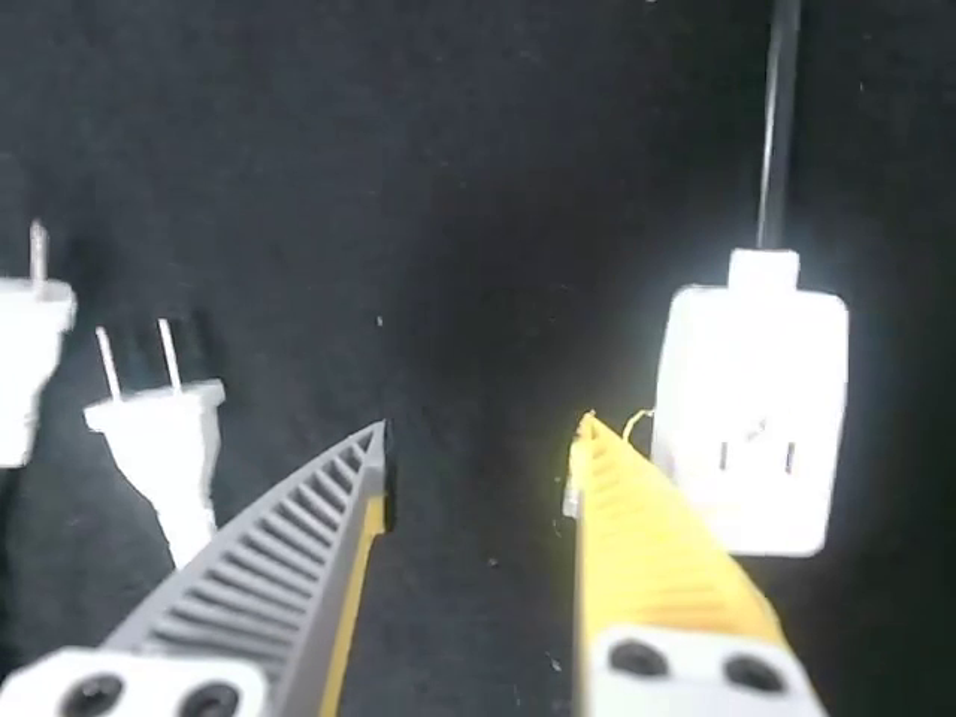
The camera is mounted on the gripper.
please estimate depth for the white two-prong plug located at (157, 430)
135 millimetres.
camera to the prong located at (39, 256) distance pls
135 millimetres.
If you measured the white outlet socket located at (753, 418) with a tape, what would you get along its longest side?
56 millimetres.
